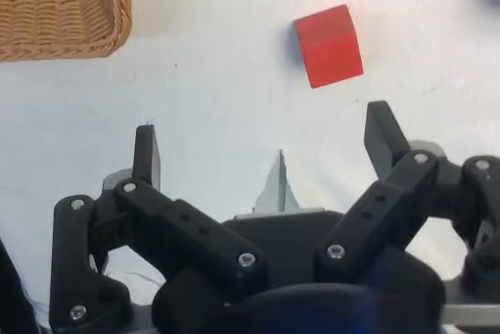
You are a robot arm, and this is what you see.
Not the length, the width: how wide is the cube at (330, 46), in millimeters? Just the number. 51
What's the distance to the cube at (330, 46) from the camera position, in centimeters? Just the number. 53.6
